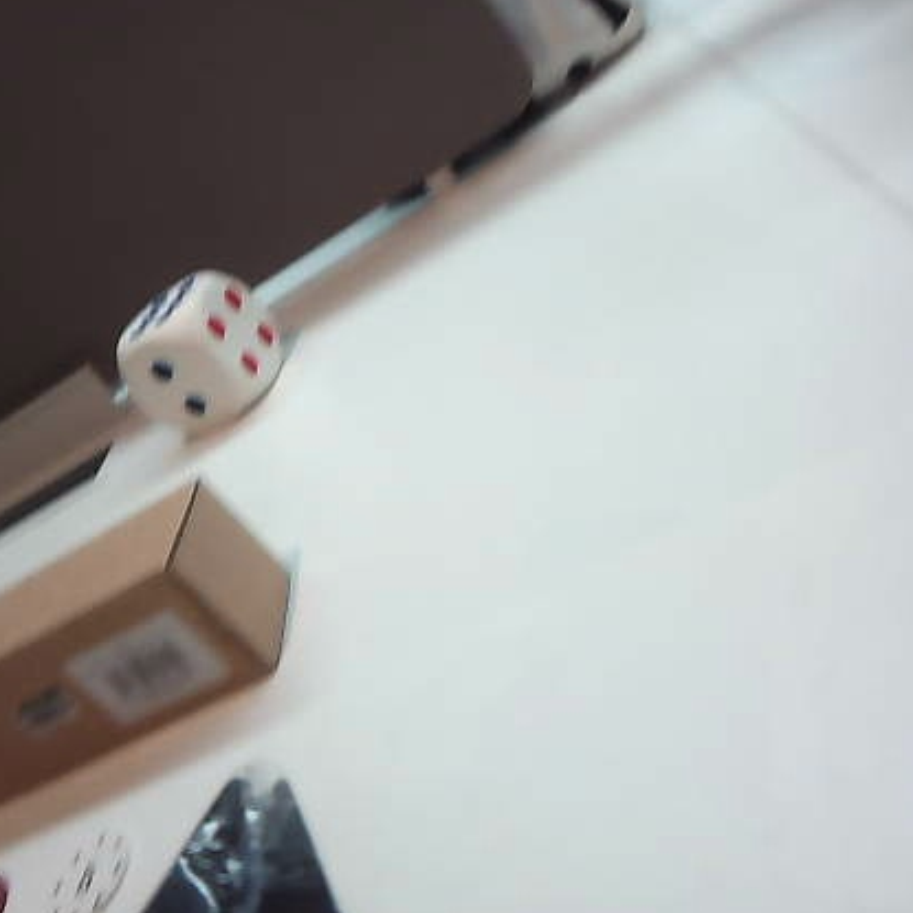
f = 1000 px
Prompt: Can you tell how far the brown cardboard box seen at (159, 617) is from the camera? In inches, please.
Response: Around 15.5 in

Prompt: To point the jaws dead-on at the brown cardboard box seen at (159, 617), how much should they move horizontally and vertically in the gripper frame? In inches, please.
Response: 2.8 in to the left / 7.9 in down

